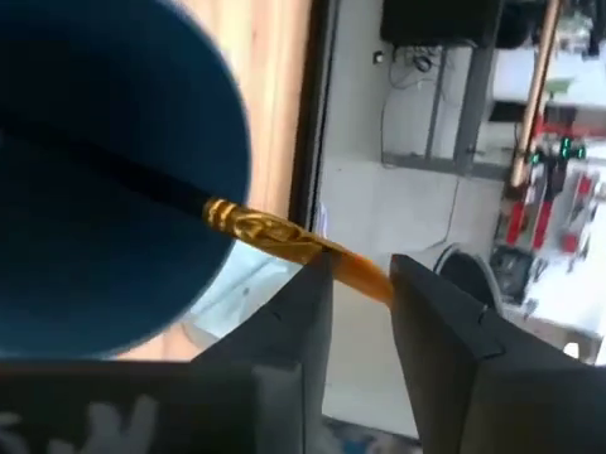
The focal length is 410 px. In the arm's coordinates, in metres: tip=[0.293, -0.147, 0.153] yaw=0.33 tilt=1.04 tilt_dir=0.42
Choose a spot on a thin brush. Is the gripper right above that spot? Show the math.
Thin brush: pixel (259, 230)
Going straight down, the gripper lands at: (223, 262)
Gap right in the picture ≈ -0.011 m (measured parallel to the ground, though from here the point appears right of the landing spot)
Gap up in the picture ≈ 0.017 m
Picture right, in the arm's axes = (cos(yaw), sin(yaw)) = (cos(0.33), sin(0.33)) = (0.946, 0.324)
Picture up, in the arm's axes = (-sin(yaw), cos(yaw)) = (-0.324, 0.946)
Move = gap right × picture right + gap up × picture up = -0.011 × (0.946, 0.324) + 0.017 × (-0.324, 0.946) = (-0.016, 0.013) m
New position = tip + move = (0.293, -0.147) + (-0.016, 0.013) = (0.277, -0.134) m
Length of the move = √((-0.016)² + 0.013²) = 0.021 m
Lined up (within 0.02 m)? 0.021 ≥ 0.02, so no
